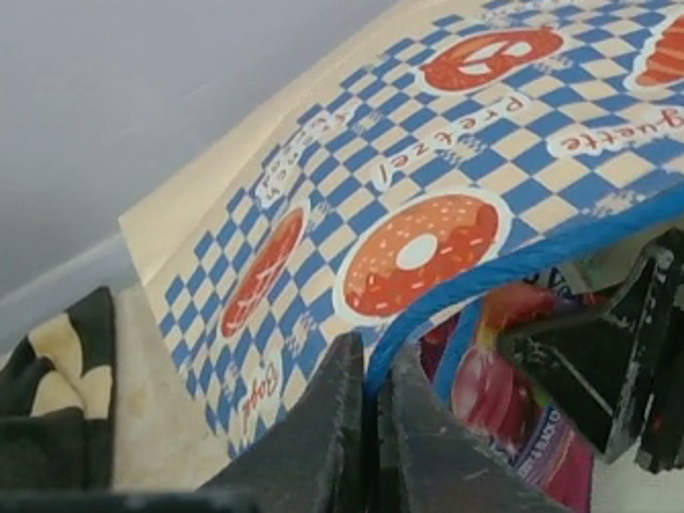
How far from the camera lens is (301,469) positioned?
87mm

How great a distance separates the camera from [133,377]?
1.779 ft

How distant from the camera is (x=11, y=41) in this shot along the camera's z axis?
0.454 meters

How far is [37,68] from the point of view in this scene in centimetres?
47.3

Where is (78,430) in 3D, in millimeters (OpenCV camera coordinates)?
(-165, 109, 504)

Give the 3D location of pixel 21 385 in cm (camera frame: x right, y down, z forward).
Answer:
(-21.5, 8.6, 54.1)

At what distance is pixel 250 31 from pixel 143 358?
0.228 meters

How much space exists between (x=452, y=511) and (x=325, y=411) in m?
0.035

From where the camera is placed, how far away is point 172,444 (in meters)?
0.510

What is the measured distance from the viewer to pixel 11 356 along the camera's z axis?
561 millimetres

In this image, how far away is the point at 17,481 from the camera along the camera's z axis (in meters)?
0.451

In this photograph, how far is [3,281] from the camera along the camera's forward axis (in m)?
0.587

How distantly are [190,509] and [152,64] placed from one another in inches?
19.27

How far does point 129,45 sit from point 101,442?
24.7 cm

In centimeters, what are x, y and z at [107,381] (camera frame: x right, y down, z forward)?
(-15.6, 8.3, 53.4)

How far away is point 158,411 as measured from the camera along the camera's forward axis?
20.64 inches
